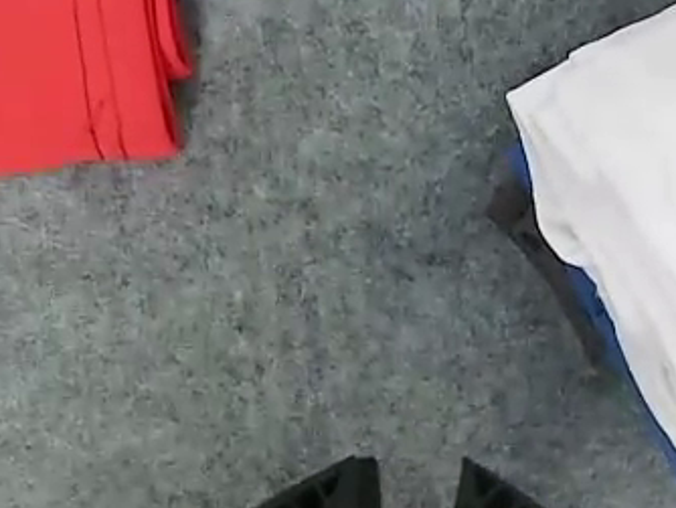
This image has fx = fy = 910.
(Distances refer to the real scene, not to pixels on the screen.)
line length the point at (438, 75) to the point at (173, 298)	9.4 cm.
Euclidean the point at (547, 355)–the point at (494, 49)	8.7 cm.
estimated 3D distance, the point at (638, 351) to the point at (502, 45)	9.2 cm.
